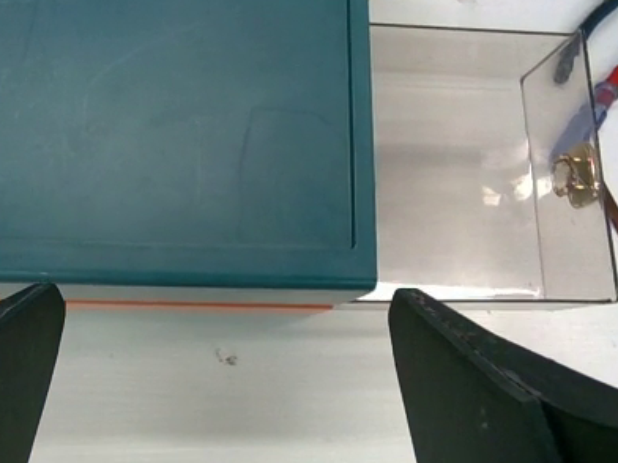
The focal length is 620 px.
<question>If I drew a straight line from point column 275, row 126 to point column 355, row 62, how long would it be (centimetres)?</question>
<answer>About 4.2 centimetres apart.</answer>
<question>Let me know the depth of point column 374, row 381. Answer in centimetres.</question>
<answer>Its depth is about 44.7 centimetres.</answer>
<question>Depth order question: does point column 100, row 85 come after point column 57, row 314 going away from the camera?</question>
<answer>yes</answer>
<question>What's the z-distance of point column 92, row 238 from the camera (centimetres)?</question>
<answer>Roughly 21.0 centimetres from the viewpoint.</answer>
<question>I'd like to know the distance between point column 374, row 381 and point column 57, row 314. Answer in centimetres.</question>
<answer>The distance is about 33.3 centimetres.</answer>
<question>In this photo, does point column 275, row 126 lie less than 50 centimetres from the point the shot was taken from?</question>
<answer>yes</answer>
